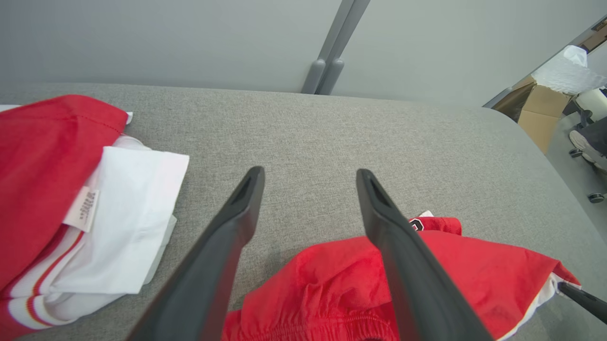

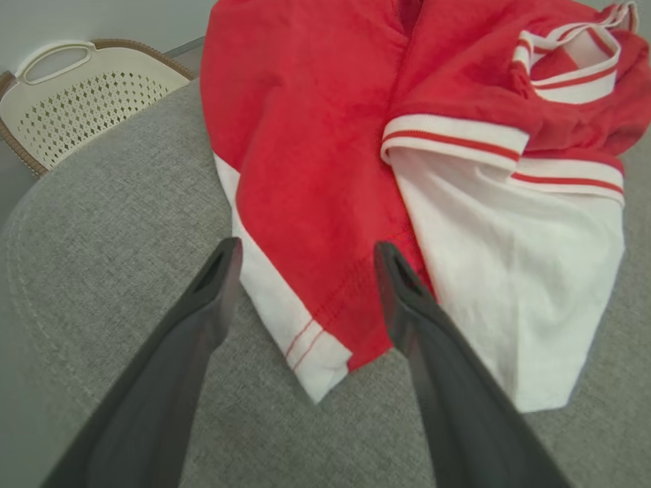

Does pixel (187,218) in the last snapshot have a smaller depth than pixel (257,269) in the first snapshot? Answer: Yes.
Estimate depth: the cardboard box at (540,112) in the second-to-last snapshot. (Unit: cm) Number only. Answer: 100
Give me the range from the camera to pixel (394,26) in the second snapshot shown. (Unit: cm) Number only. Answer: 19
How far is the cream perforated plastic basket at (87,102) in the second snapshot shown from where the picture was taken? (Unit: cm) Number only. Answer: 43
